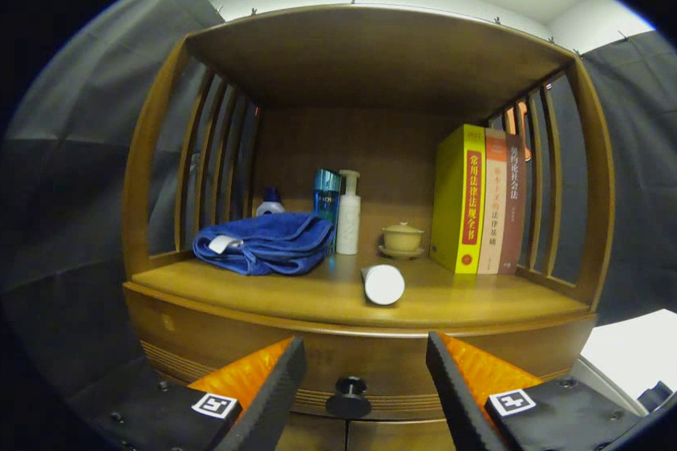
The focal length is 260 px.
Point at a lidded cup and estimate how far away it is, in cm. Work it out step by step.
Pixel: (401, 239)
Edge pixels: (379, 240), (421, 240)
Size in the image = 421 − 379 = 42 px
True size ≈ 8.1 cm
Depth = focal length × true size ÷ size in the image = 260 × 8.1 ÷ 42 = 50.1 cm
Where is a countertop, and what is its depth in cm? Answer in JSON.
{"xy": [345, 297], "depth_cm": 26.7}
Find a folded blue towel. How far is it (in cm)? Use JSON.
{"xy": [265, 241], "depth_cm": 32.8}
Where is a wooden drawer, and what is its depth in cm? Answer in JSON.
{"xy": [361, 361], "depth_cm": 20.3}
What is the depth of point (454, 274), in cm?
39.7
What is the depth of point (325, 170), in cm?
48.3
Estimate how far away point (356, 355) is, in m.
0.20
